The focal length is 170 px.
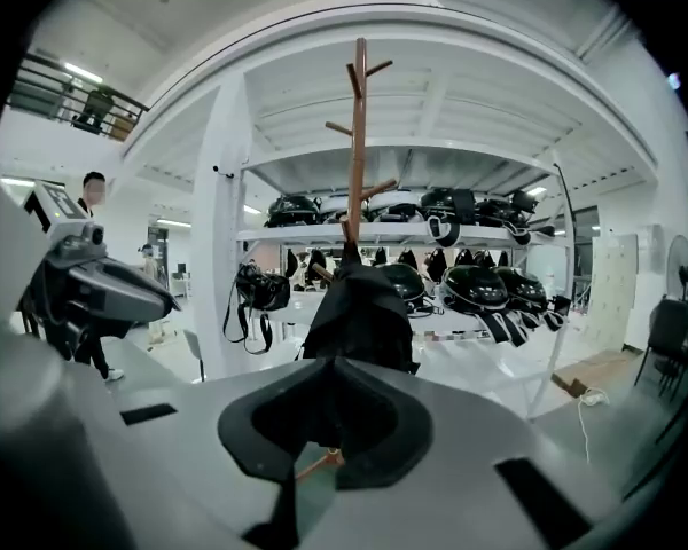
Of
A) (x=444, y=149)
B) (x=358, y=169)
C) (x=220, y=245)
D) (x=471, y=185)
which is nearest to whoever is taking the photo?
(x=358, y=169)

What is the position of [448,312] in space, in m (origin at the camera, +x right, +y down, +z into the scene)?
(0.538, 0.190, 0.807)

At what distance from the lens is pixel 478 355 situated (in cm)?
101.6

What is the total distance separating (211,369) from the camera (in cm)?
84.2

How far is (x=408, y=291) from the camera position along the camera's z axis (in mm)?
840

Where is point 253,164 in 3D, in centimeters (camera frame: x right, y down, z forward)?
(-50.6, -63.2, 81.5)

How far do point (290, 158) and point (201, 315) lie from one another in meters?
1.03

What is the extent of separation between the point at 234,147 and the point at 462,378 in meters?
1.95

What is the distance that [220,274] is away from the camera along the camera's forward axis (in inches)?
32.70

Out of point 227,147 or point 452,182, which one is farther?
point 452,182

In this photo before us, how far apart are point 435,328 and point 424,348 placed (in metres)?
0.61

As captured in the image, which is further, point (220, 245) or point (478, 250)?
point (478, 250)

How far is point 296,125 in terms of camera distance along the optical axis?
1620mm

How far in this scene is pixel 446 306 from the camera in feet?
2.98

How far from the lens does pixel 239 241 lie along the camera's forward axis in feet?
2.84

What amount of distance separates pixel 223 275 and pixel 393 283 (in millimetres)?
933

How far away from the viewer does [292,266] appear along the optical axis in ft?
4.79

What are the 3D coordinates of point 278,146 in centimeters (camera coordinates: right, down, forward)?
(-89.1, -178.2, 196.6)

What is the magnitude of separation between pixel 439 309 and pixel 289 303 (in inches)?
33.73

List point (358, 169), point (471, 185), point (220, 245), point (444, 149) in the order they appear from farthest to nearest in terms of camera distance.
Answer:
point (471, 185) → point (220, 245) → point (444, 149) → point (358, 169)

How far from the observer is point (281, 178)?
3.539ft

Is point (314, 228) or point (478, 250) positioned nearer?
point (314, 228)

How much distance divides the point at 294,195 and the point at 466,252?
1.53m
